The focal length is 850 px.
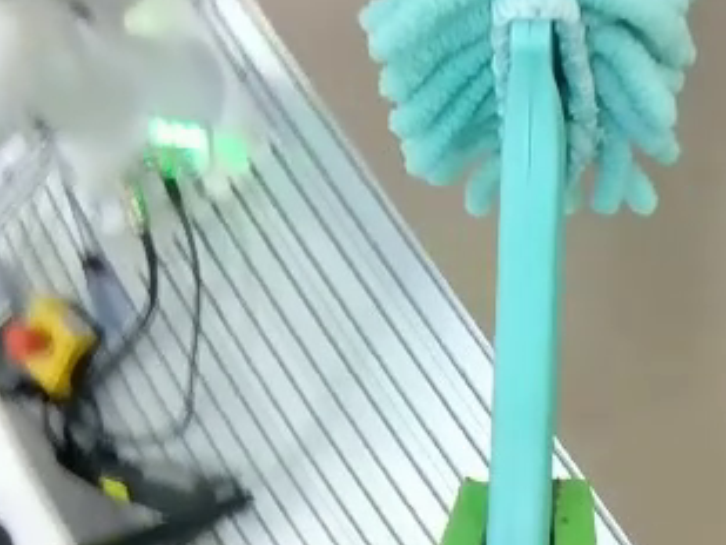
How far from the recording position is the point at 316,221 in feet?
2.709

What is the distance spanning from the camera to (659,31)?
0.130 m

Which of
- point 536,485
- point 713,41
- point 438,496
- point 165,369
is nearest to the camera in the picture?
point 536,485

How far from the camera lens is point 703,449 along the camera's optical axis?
1.780ft

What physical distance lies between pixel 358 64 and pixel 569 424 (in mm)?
318

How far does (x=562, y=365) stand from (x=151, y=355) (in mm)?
492

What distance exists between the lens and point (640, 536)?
0.559 m

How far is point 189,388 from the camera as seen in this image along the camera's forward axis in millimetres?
885

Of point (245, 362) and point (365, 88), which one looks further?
point (245, 362)

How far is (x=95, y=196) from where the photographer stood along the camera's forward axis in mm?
847

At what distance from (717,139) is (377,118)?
255 mm

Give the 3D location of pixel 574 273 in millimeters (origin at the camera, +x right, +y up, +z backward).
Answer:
(148, -1, -583)

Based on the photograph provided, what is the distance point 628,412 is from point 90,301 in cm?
61.2

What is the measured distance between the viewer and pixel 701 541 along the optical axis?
542 mm

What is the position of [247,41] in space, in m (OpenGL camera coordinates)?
(-0.123, 0.240, -0.859)

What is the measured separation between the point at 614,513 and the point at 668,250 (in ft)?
0.626

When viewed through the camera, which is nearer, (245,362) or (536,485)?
(536,485)

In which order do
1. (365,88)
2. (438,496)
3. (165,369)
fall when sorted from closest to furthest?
(365,88)
(438,496)
(165,369)

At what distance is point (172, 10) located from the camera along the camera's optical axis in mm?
886

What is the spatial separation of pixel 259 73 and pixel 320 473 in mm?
407

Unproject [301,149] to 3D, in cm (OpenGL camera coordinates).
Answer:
(-6.2, 12.2, -83.3)

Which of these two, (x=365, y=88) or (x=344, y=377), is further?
(x=344, y=377)

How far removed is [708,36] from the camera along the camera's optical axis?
1.780 feet
